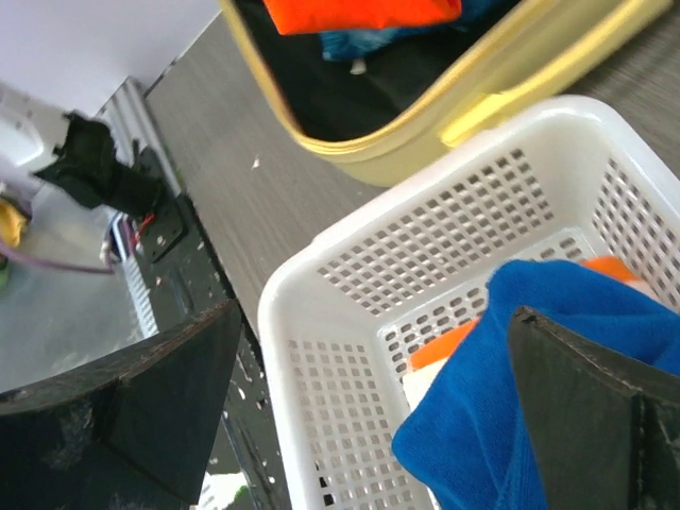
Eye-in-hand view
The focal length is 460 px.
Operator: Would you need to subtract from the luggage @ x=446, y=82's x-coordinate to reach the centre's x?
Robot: yes
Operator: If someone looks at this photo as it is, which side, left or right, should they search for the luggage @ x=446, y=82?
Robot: right
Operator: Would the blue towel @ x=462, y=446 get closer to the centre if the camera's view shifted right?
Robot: yes
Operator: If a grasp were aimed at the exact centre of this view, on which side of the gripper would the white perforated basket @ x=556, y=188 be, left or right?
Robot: right
